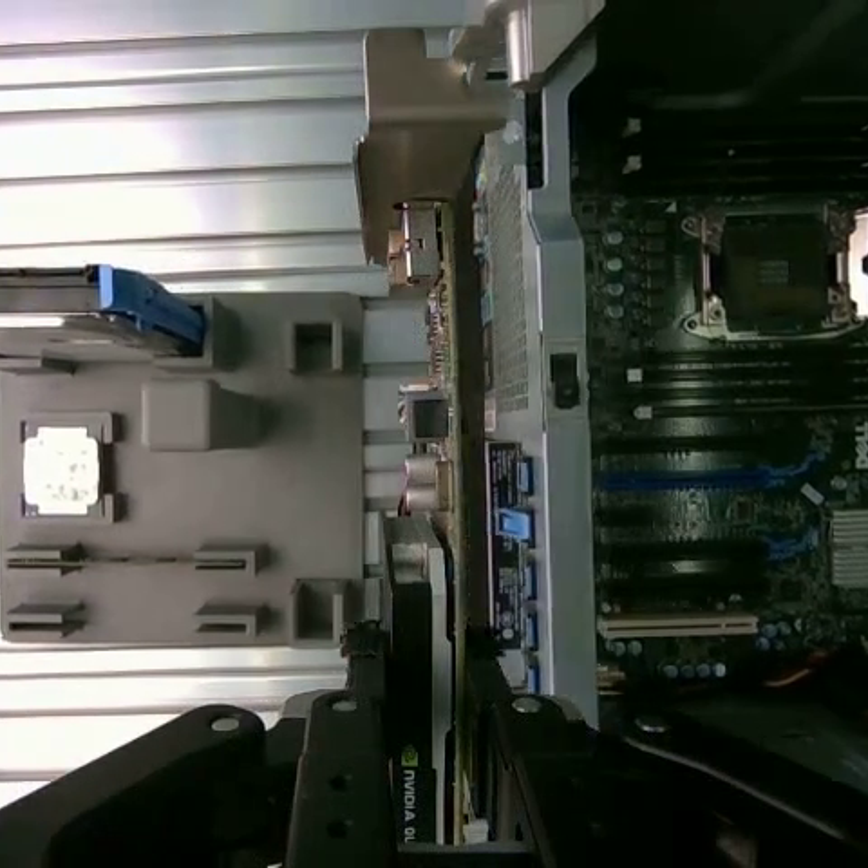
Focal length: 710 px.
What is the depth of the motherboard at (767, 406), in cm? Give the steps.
Actual size ≈ 31.9 cm
Edges: (767, 111), (767, 680)
Size in pixels = 680 - 111 = 569 px
Depth = focal length × actual size / size in pixels = 710 × 31.9 / 569 = 39.8 cm
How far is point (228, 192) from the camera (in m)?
0.424
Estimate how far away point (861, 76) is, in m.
0.370
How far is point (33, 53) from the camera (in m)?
0.426
